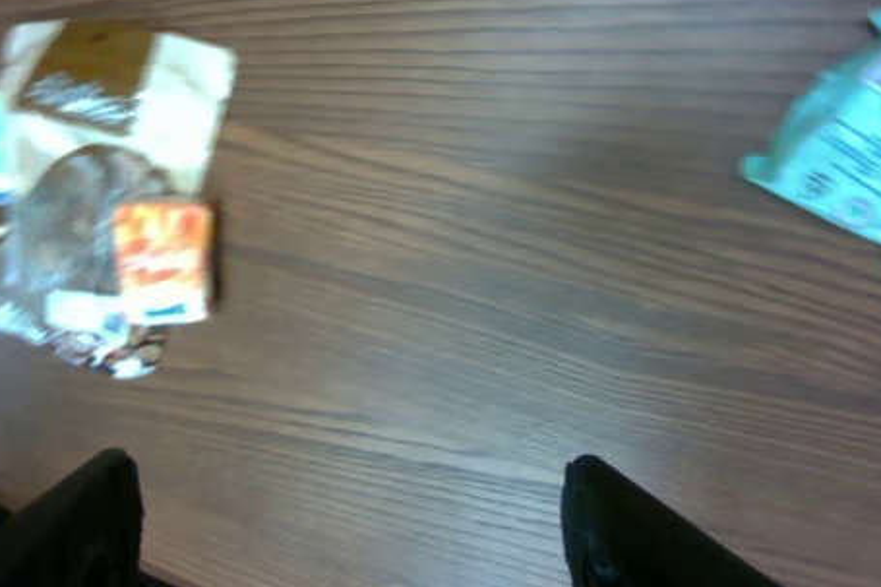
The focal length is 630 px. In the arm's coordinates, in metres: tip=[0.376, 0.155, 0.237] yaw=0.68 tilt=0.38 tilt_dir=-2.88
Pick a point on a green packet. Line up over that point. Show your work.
Green packet: at (878, 159)
Going straight down, the gripper lands at: (534, 201)
Error right in the image ~ 0.130 m
Error up in the image ~ 0.031 m
Image right, in the arm's axes = (cos(yaw), sin(yaw)) = (cos(0.68), sin(0.68)) = (0.778, 0.629)
Image up, in the arm's axes = (-sin(yaw), cos(yaw)) = (-0.629, 0.778)
Move = error right * image right + error up * image up = 0.130 * (0.778, 0.629) + 0.031 * (-0.629, 0.778) = (0.082, 0.106) m
Target = tip + move = (0.376, 0.155) + (0.082, 0.106) = (0.458, 0.261) m
Length of the move = sqrt(0.082**2 + 0.106**2) = 0.134 m
Lined up already (within 0.02 m)? 0.134 >= 0.02, so no
